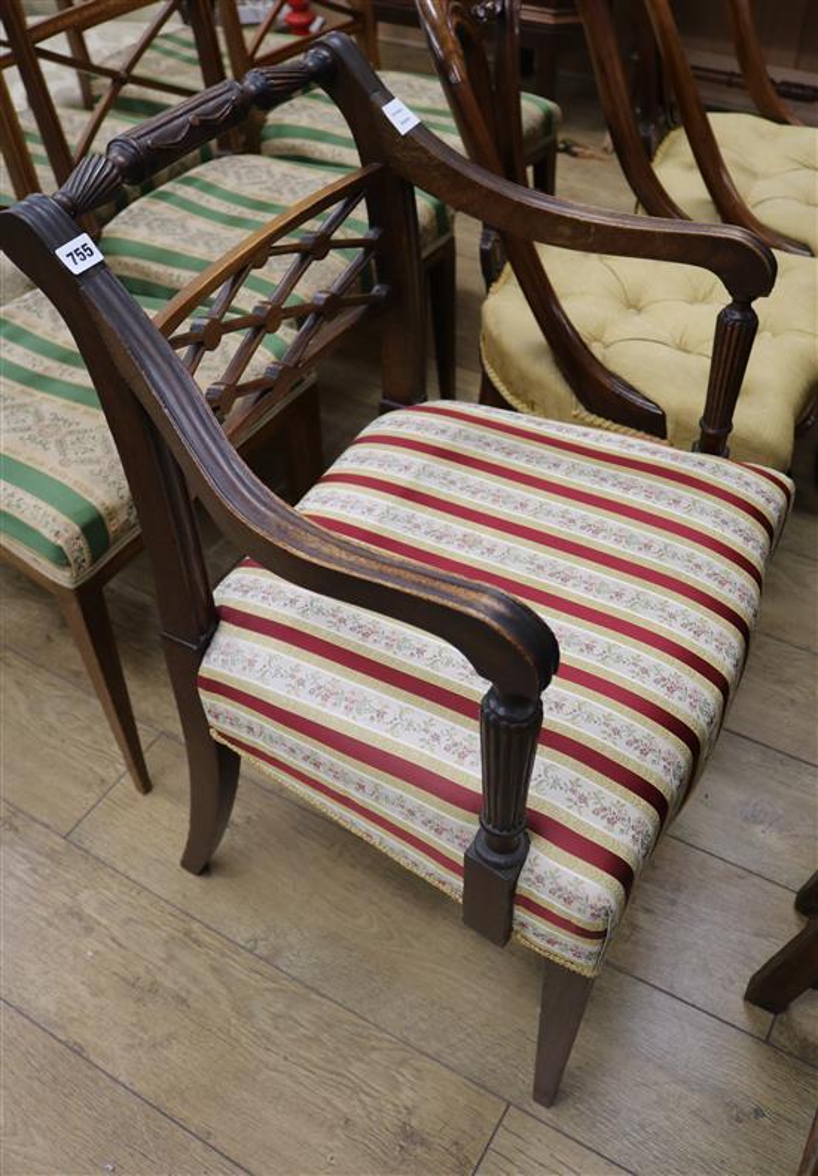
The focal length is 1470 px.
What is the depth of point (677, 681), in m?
1.39
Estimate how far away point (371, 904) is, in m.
1.79
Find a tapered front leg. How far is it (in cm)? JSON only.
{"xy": [558, 1026], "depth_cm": 146.3}
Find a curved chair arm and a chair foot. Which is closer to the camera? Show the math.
Curved chair arm: at (577, 235), depth ≈ 152.5 cm
Chair foot: at (104, 671), depth ≈ 175.8 cm
Depths: 152.5 < 175.8
Answer: curved chair arm
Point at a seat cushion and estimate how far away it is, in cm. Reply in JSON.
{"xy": [418, 698], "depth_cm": 137.7}
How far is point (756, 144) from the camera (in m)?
2.32
